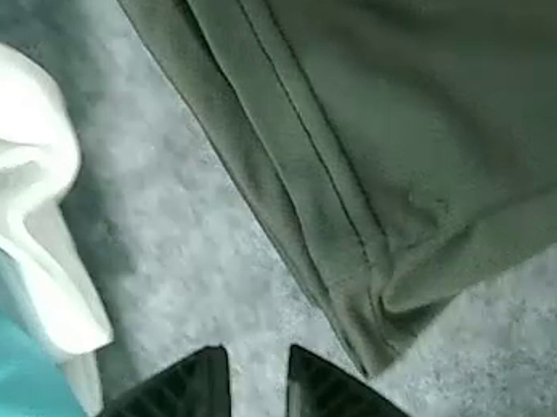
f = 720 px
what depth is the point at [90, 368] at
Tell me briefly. That's 204 millimeters.
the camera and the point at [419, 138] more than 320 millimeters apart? No
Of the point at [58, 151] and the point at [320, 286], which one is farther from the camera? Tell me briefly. The more distant is the point at [320, 286].
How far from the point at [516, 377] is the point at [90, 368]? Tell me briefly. Just about 130 millimeters.
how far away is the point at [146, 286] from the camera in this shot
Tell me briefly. I'd say 213 millimeters.
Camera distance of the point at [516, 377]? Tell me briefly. Depth: 225 millimeters.
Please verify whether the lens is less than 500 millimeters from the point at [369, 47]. Yes
